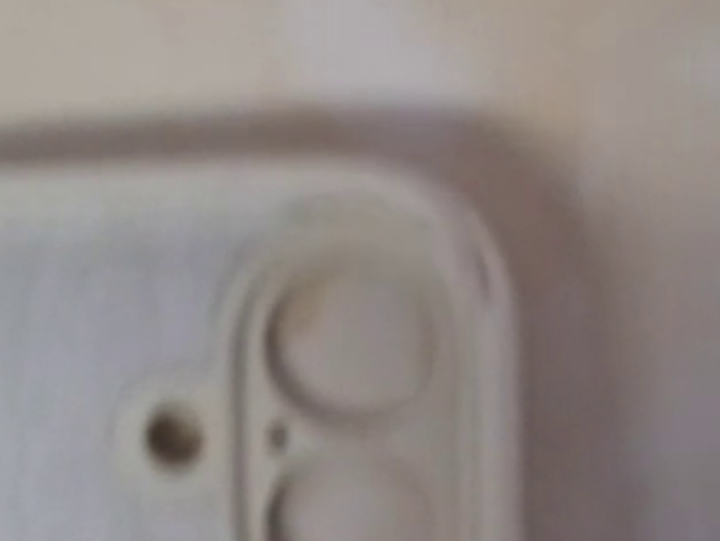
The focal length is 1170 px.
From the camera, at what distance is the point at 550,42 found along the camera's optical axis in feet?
0.354

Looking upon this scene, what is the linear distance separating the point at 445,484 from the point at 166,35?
5.1 cm

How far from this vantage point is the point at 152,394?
112 mm

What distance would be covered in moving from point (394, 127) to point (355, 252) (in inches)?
0.48

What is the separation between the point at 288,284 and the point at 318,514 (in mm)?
22

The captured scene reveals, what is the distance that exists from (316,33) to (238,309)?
0.090ft

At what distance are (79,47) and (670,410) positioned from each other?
67 mm

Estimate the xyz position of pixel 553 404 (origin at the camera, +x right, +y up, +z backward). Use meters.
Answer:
(0.018, -0.012, -0.106)

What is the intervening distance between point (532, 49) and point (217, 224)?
0.111 ft

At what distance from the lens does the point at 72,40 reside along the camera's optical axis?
11.5 cm

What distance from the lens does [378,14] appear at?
11.1 centimetres

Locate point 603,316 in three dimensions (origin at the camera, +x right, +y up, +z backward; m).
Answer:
(0.022, -0.004, -0.106)

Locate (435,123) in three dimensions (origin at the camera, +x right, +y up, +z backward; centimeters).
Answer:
(0.7, 1.4, -10.9)

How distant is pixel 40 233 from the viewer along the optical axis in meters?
0.115

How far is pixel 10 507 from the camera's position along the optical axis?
114 millimetres

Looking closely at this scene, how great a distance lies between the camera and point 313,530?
0.109 metres

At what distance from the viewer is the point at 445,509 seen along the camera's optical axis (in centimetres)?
10.7

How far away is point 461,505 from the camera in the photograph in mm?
107
